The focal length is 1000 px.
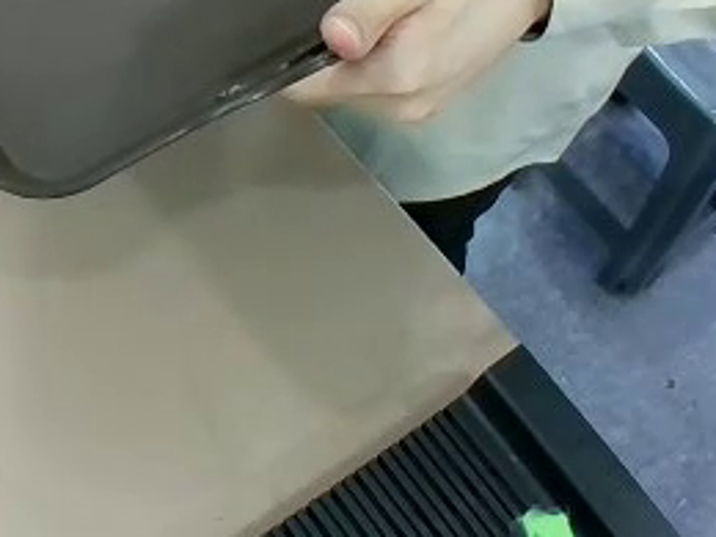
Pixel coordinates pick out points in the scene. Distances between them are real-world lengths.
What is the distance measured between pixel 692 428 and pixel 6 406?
4.081 ft

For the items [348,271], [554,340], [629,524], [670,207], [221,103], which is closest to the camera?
[221,103]

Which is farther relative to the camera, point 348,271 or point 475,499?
point 348,271

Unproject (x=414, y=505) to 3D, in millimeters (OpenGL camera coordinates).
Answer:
(32, -126, -516)

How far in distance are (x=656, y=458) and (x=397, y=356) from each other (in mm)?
1036

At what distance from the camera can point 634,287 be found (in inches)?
61.97

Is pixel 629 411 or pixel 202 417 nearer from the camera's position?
pixel 202 417

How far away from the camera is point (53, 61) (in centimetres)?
41.2

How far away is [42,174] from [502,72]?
14.12 inches

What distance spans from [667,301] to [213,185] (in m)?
1.184

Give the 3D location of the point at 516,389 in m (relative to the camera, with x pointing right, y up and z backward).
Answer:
(0.086, -0.065, -0.529)

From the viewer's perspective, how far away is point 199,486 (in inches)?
20.54

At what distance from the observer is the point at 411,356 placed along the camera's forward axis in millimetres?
575

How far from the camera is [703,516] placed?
4.731 ft

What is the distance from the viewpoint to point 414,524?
51.2 centimetres

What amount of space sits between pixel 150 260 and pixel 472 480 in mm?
228

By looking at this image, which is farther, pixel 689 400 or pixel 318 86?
pixel 689 400

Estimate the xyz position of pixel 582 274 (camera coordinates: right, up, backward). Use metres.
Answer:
(0.373, -0.009, -1.613)

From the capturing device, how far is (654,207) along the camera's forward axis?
1.463 meters

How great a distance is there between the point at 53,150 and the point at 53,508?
21.5cm

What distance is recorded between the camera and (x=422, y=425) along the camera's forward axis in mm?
535

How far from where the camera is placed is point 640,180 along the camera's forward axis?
1665 millimetres

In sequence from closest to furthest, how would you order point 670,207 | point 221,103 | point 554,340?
point 221,103, point 670,207, point 554,340
